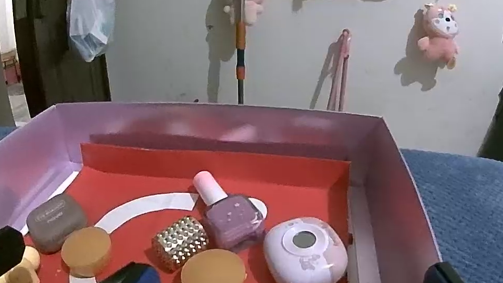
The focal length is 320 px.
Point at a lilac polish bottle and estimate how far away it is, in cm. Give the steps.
Pixel: (233, 222)
Edges: (204, 218), (247, 198)
Span in pixels = sqrt((247 - 204)**2 + (218 - 198)**2) = 47 px
Real span ~ 3.3 cm
Distance = focal length * real span / span in pixels = 320 * 3.3 / 47 = 22.5 cm
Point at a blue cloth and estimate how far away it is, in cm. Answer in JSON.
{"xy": [499, 232], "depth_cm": 23.5}
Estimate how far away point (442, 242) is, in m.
0.225
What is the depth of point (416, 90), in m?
1.232
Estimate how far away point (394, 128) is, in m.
1.333
